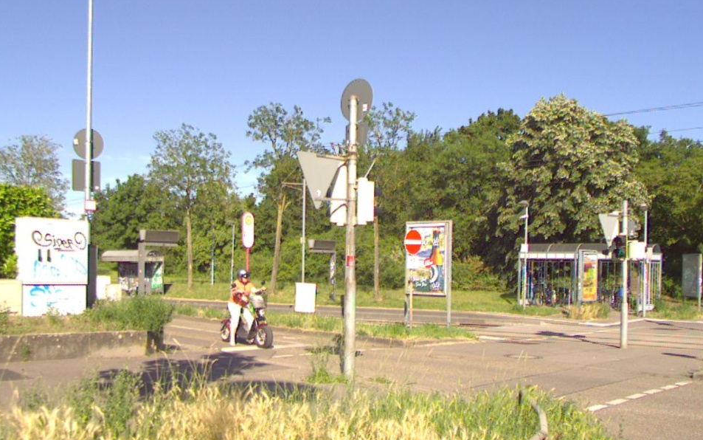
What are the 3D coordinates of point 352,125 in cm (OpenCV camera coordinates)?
(-1, -128, 1060)

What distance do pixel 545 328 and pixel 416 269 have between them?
6.17 metres

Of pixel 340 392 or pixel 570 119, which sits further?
pixel 570 119

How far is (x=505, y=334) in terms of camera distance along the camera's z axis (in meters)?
20.9

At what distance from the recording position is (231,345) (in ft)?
48.1

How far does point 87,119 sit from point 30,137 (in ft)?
175

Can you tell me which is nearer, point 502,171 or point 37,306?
point 37,306

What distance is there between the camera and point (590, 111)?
41.1 meters

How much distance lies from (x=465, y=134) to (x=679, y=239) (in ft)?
48.4

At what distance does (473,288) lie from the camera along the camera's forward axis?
4297 cm

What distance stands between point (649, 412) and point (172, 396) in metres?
5.58

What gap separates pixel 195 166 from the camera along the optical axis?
44.6 meters

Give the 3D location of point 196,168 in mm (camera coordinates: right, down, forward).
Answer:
(-9266, -2935, 43238)

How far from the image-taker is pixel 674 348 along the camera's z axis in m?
17.6

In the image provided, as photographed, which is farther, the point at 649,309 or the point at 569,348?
the point at 649,309

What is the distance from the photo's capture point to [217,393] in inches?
328

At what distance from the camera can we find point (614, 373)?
1235 centimetres

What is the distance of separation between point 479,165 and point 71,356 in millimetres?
39475

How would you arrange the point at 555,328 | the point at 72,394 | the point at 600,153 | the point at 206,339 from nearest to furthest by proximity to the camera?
the point at 72,394
the point at 206,339
the point at 555,328
the point at 600,153

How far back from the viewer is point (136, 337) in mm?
11081

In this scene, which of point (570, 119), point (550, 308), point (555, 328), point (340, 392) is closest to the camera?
point (340, 392)

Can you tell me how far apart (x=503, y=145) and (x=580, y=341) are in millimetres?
29225

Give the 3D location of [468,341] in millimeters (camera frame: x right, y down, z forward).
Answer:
(2792, 2821, 17824)
